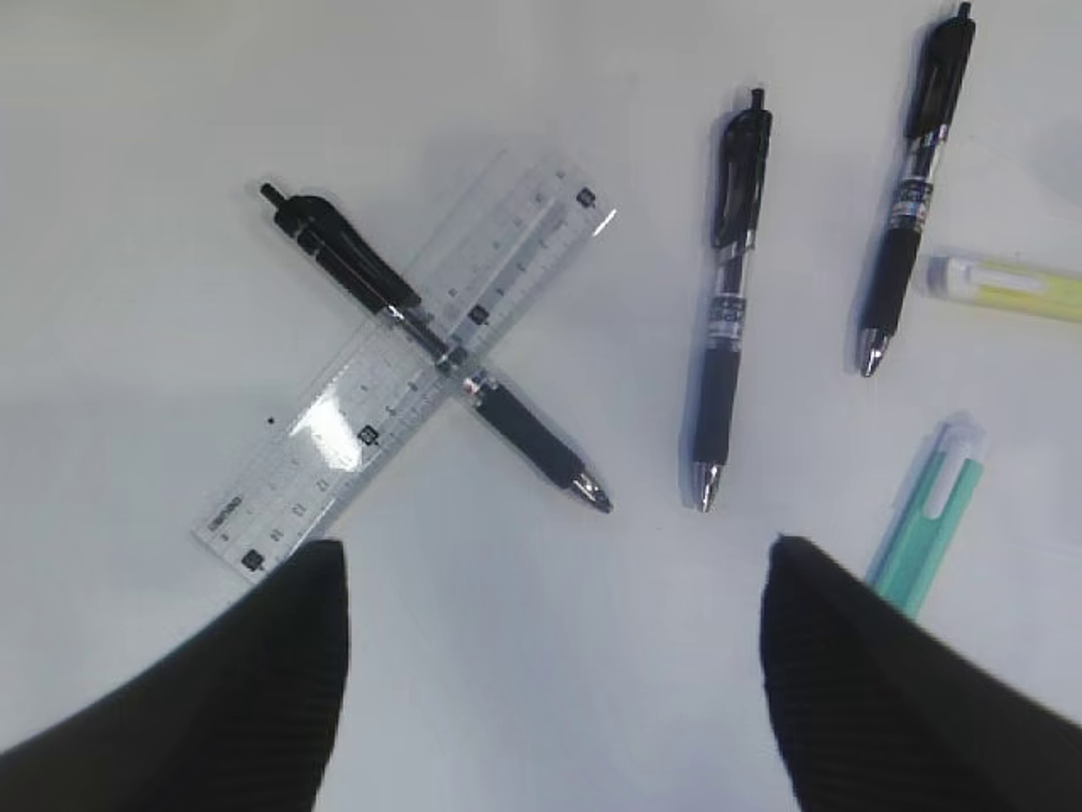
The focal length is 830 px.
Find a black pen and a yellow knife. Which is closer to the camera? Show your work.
Black pen: at (524, 437), depth ≈ 26.2 cm
Yellow knife: at (1015, 286), depth ≈ 29.9 cm
Comparison: 26.2 < 29.9
Answer: black pen
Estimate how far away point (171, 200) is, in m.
0.26
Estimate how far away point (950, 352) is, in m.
0.30
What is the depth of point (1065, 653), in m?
0.30
